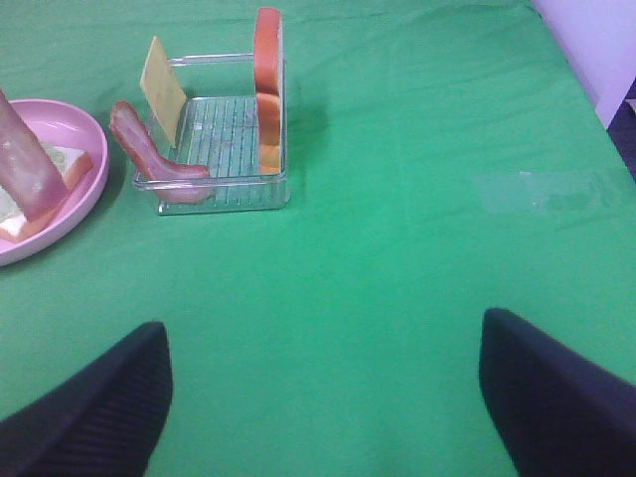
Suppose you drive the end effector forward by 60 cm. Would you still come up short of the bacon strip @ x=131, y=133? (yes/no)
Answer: No.
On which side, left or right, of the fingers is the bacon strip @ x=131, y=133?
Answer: Left.
